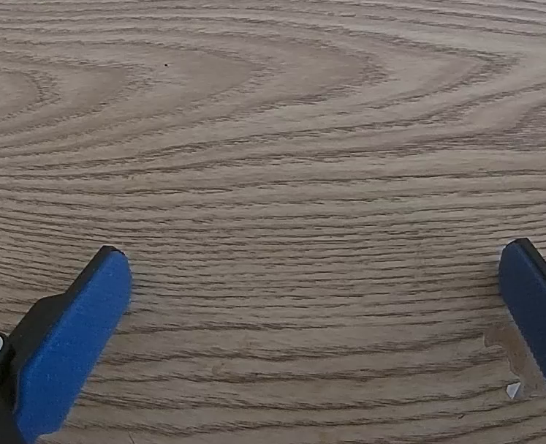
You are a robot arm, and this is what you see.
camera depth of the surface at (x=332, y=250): 0.122 m.
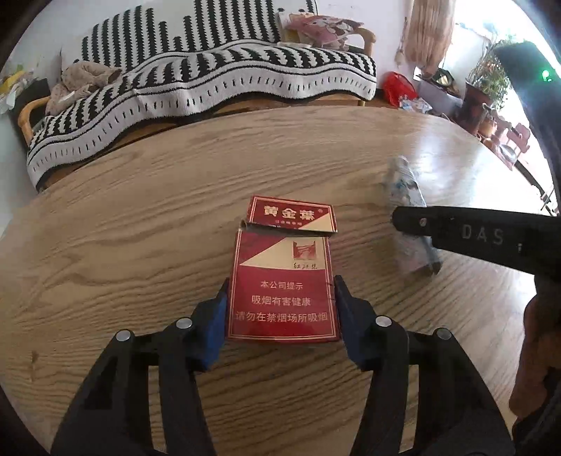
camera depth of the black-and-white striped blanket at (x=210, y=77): 0.568 m.
